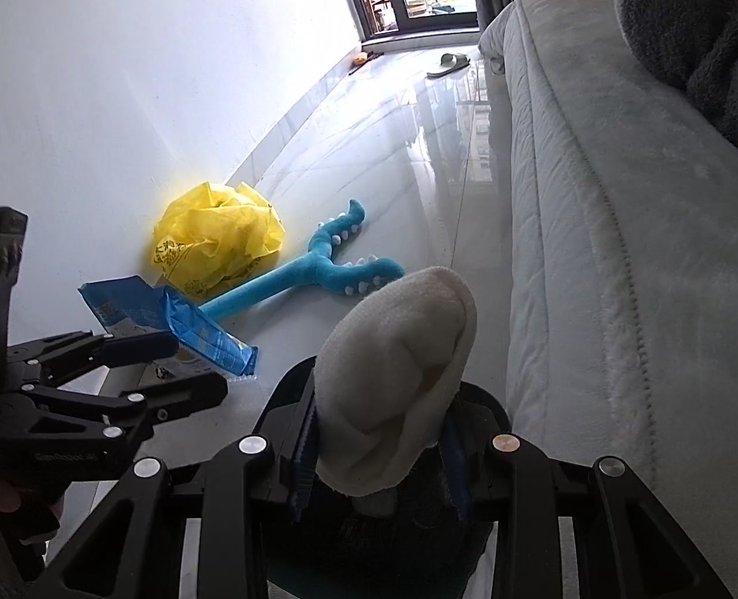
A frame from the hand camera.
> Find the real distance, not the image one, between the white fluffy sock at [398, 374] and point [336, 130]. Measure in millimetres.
Approximately 1304 mm.
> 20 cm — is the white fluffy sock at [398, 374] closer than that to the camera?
Yes.
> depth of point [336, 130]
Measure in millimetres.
Approximately 1221 mm.
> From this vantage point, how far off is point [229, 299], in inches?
Approximately 29.6 in.
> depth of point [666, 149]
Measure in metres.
Approximately 0.160 m.
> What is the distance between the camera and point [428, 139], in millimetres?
Approximately 1024 mm.
